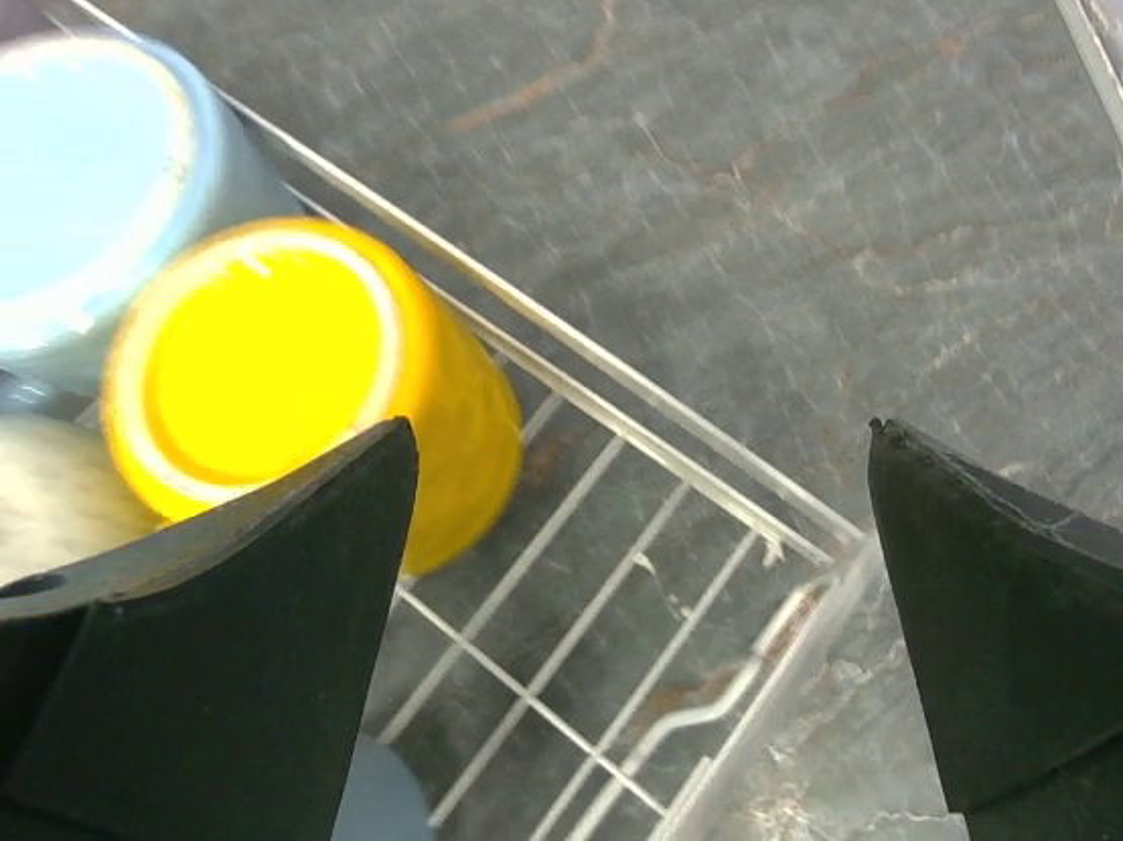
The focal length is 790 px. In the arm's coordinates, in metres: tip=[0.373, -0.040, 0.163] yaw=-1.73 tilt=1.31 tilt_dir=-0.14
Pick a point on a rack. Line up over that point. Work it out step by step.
Rack: pixel (578, 683)
Where the gripper would land: (664, 573)
Error right in the picture ≈ -0.031 m
Error up in the picture ≈ -0.037 m
Picture right, in the arm's axes = (cos(yaw), sin(yaw)) = (cos(-1.73), sin(-1.73)) = (-0.159, -0.987)
Picture up, in the arm's axes = (-sin(yaw), cos(yaw)) = (0.987, -0.159)
Move = error right * picture right + error up * picture up = -0.031 * (-0.159, -0.987) + (-0.037) * (0.987, -0.159) = (-0.032, 0.036) m
Goal = tip + move = (0.373, -0.040) + (-0.032, 0.036) = (0.341, -0.004) m
Distance to move = sqrt((-0.032)^2 + 0.036^2) = 0.048 m
Already lined up (within 0.02 m)? 0.048 >= 0.02, so no
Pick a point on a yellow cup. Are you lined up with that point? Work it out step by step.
Yellow cup: pixel (290, 333)
Where the gripper would land: (664, 573)
Error right in the picture ≈ -0.085 m
Error up in the picture ≈ 0.036 m
Picture right, in the arm's axes = (cos(yaw), sin(yaw)) = (cos(-1.73), sin(-1.73)) = (-0.159, -0.987)
Picture up, in the arm's axes = (-sin(yaw), cos(yaw)) = (0.987, -0.159)
Move = error right * picture right + error up * picture up = -0.085 * (-0.159, -0.987) + 0.036 * (0.987, -0.159) = (0.049, 0.078) m
Goal = tip + move = (0.373, -0.040) + (0.049, 0.078) = (0.422, 0.038) m
Distance to move = sqrt(0.049^2 + 0.078^2) = 0.092 m
Lined up (within 0.02 m)? 0.092 >= 0.02, so no
